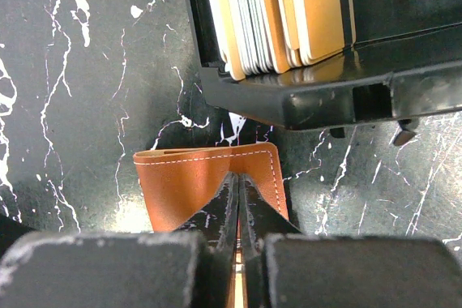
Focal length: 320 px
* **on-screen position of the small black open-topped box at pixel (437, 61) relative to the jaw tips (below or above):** above
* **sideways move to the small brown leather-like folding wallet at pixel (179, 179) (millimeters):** 30 left
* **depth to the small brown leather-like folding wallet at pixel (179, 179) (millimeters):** 160
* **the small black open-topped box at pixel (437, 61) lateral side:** right
